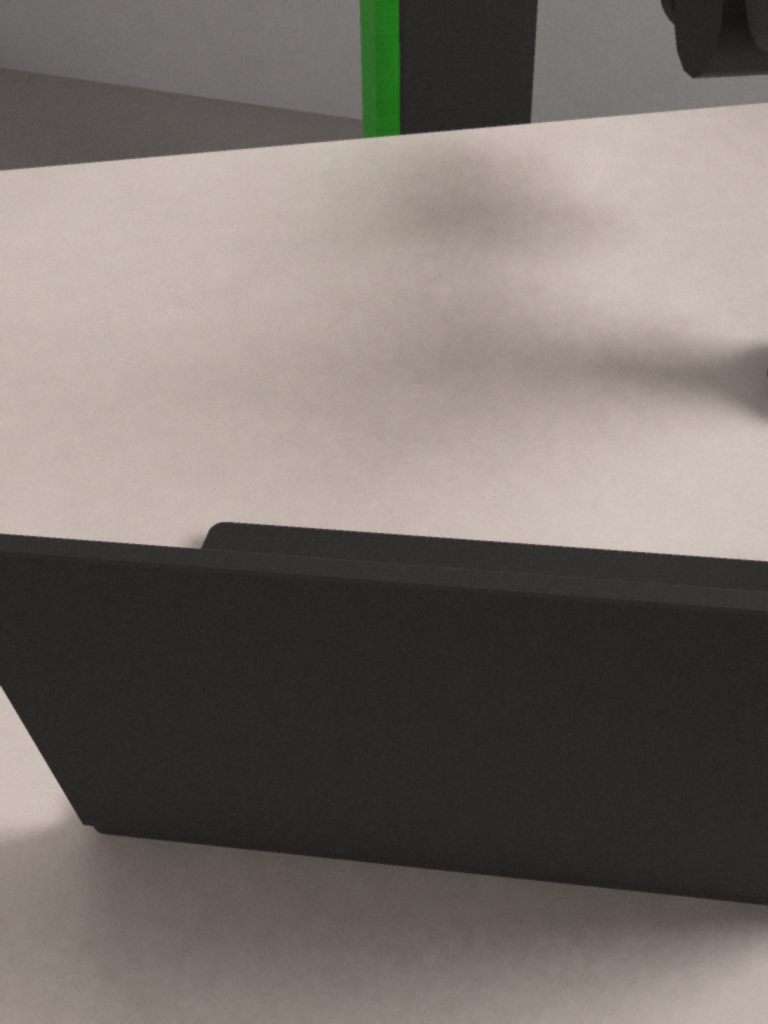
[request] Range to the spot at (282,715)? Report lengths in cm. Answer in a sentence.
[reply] The distance between the camera and the spot at (282,715) comes out to 38.9 cm.
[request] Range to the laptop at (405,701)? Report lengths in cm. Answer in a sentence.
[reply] The distance between the camera and the laptop at (405,701) comes out to 37.1 cm.
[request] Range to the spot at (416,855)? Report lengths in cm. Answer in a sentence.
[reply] The distance between the camera and the spot at (416,855) comes out to 46.6 cm.
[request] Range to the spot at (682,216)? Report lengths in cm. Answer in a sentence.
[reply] The distance between the camera and the spot at (682,216) comes out to 103.0 cm.
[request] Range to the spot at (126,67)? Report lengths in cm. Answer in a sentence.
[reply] The distance between the camera and the spot at (126,67) comes out to 393.6 cm.
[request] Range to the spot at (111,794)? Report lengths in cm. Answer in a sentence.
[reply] The distance between the camera and the spot at (111,794) comes out to 45.9 cm.
